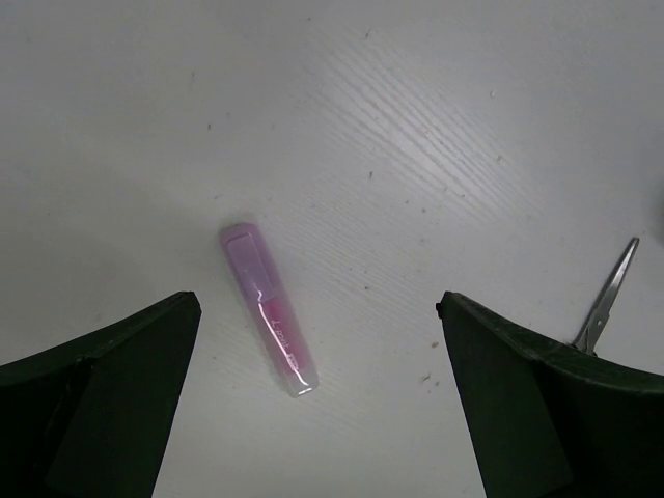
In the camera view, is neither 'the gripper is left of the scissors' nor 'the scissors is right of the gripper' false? yes
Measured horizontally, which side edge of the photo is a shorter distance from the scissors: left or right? right
